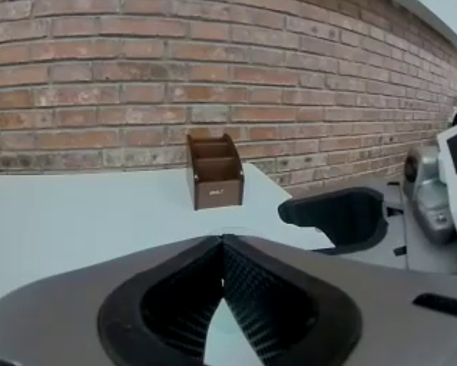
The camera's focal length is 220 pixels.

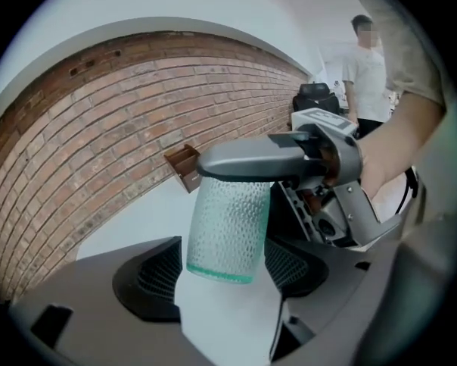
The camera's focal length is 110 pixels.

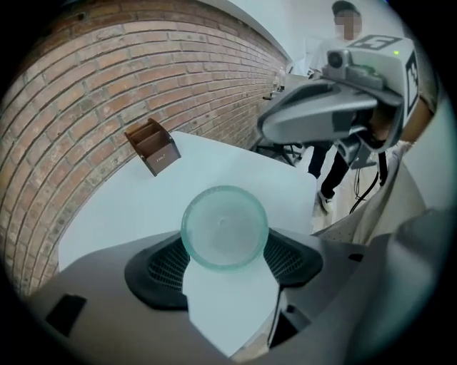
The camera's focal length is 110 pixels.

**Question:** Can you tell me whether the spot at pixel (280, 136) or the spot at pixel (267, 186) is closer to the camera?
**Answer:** Should be the spot at pixel (280, 136).

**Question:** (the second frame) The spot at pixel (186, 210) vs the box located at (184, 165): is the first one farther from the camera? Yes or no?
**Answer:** No.

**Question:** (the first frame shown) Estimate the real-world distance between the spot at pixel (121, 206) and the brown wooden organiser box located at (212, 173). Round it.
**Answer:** About 20 cm, straight-line.

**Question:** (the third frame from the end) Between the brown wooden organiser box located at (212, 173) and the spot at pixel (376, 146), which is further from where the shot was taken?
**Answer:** The spot at pixel (376, 146), by depth.

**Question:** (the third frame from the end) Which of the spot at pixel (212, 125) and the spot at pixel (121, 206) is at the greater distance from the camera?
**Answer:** It would be the spot at pixel (212, 125).

